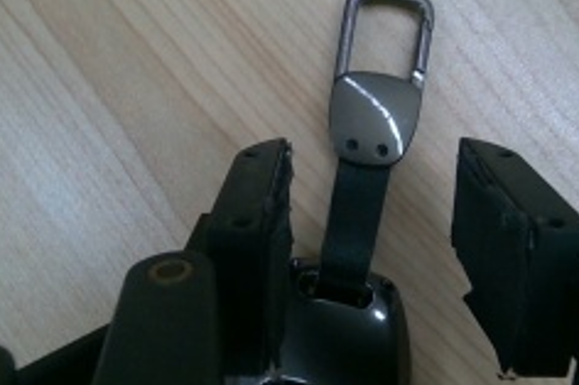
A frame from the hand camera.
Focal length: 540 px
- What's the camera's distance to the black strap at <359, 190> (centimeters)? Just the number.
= 11.9
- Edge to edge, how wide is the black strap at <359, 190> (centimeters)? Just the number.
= 1.1
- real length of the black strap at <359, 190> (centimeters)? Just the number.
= 2.8
